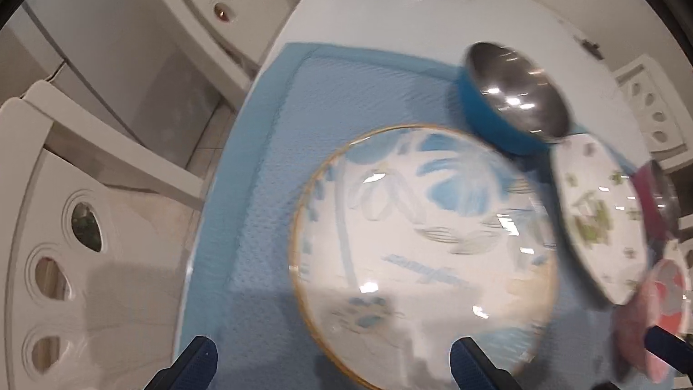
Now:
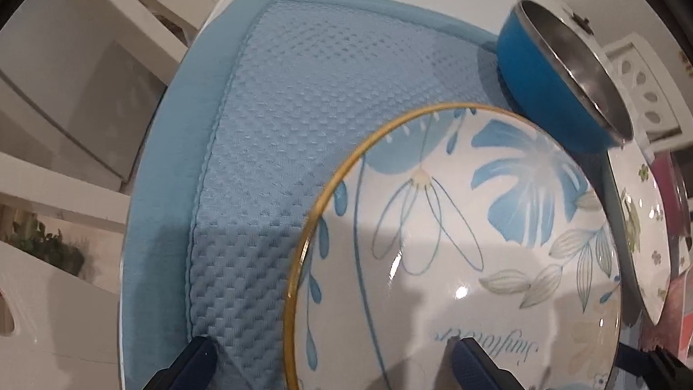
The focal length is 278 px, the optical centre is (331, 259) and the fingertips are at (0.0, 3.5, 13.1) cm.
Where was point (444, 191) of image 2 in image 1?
[395, 177]
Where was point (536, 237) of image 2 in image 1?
[469, 210]
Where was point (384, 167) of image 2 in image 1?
[356, 161]
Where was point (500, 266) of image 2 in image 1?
[436, 224]
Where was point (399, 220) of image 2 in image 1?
[360, 193]
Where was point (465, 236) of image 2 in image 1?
[406, 206]
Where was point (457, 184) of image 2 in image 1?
[405, 172]
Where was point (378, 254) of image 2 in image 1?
[350, 206]
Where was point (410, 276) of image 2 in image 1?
[370, 221]
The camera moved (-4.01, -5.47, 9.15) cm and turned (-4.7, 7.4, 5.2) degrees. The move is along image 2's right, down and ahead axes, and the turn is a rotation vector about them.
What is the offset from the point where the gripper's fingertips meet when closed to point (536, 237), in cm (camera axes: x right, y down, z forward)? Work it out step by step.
In image 1: (469, 210)
Lens distortion: too large to triangulate
Depth ≈ 13.1 cm
Right of the camera ≈ 12.1 cm
Down from the camera ≈ -1.3 cm
From the fingertips = (right, down, depth) - fingertips = (12.1, -1.3, 13.1) - (0.0, 3.5, 13.1) = (12.1, -4.8, 0.0) cm
Would the fingertips close on that exact spot? no
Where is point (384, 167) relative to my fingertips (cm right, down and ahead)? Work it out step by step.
In image 1: (356, 161)
Lens distortion: small
Corrected for the turn = (356, 161) rotated by (4.7, -7.4, -5.2) degrees = (310, 134)
Parallax in x = 310 - 384 = -74 px
Pixels from centre = 310 - 331 = -21 px
Depth = (focal length · move right - pixels from centre · move ahead) / parallax = (278 · (-4.01) - (-21) · 9.15) / (-74) = (-1114.78 - (-192.15)) / (-74) = -922.63 / (-74) = 12.5 cm
Right of the camera ≈ 2.5 cm
Down from the camera ≈ -4.3 cm
From the fingertips = (right, down, depth) - fingertips = (2.5, -4.3, 12.5) - (0.0, 3.5, 13.1) = (2.5, -7.8, -0.6) cm
Would the fingertips close on that exact spot? no
